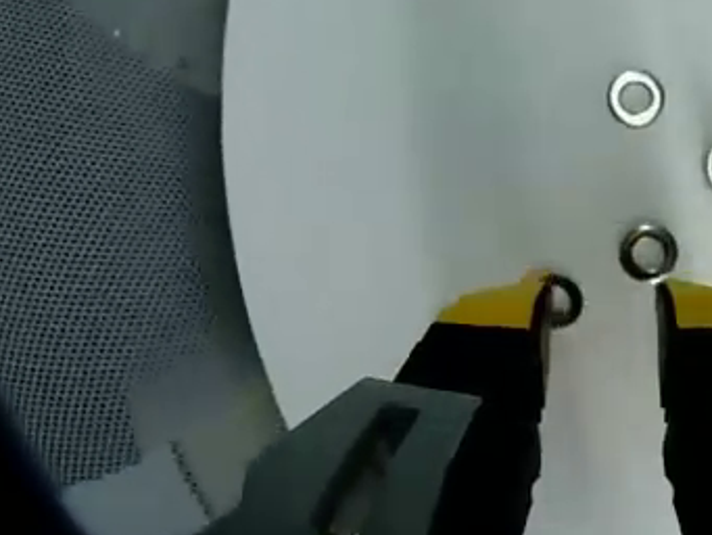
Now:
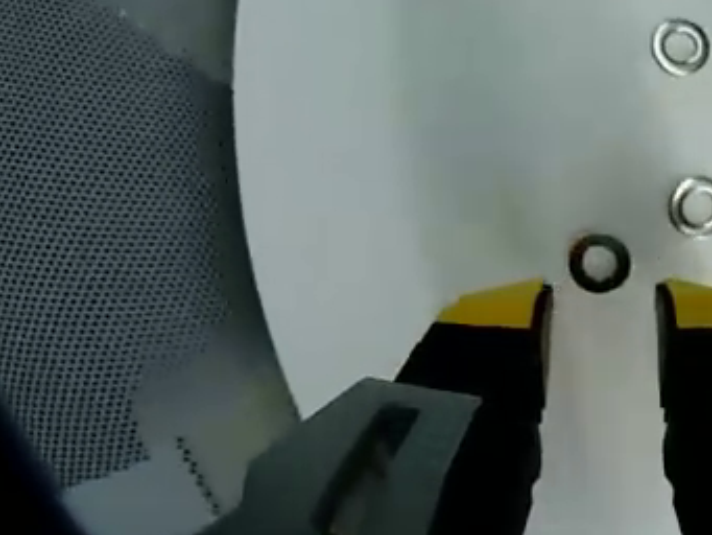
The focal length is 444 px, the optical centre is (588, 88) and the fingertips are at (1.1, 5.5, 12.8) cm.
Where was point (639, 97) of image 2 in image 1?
[596, 146]
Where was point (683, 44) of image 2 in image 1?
[639, 96]
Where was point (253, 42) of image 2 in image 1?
[241, 65]
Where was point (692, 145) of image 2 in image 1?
[646, 192]
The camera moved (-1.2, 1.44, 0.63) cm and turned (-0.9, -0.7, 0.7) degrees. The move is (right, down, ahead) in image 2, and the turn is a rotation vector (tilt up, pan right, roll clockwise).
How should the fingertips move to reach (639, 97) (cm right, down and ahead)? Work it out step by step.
In image 1: (596, 146)
Lens distortion: small
Without the rotation = (596, 146) rotated by (0.9, 0.7, -0.7) degrees = (602, 139)
Disparity in y = 139 - 97 = 42 px
Pixels from centre = 139 - 88 = 51 px
Depth = (focal length × move down - pixels from centre × move ahead) / disparity = (444 × 1.44 - 51 × 0.63) / 42 = (639.36 - 32.13) / 42 = 607.23 / 42 = 14.5 cm
Right of the camera = (x - centre x) × depth / focal length = (639 - 588) × 14.5 / 444 = 1.7 cm
Down from the camera = (y - centre y) × depth / focal length = (97 - 88) × 14.5 / 444 = 0.3 cm
Offset = (right, down, depth) - fingertips = (1.7, 0.3, 14.5) - (1.1, 5.5, 12.8) = (0.6, -5.2, 1.7) cm
Between the fingers? no
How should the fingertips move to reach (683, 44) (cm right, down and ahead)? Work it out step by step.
In image 1: (639, 96)
Lens distortion: small
Without the rotation = (639, 96) rotated by (0.9, 0.7, -0.7) degrees = (645, 88)
Disparity in y = 88 - 44 = 44 px
Pixels from centre = 88 - 88 = 0 px
Depth = (focal length × move down - pixels from centre × move ahead) / disparity = (444 × 1.44 - 0 × 0.63) / 44 = (639.36 - 0) / 44 = 639.36 / 44 = 14.5 cm
Right of the camera = (x - centre x) × depth / focal length = (683 - 588) × 14.5 / 444 = 3.1 cm
Down from the camera = (y - centre y) × depth / focal length = (44 - 88) × 14.5 / 444 = -1.4 cm
Offset = (right, down, depth) - fingertips = (3.1, -1.4, 14.5) - (1.1, 5.5, 12.8) = (2.0, -6.9, 1.7) cm
Between the fingers? no
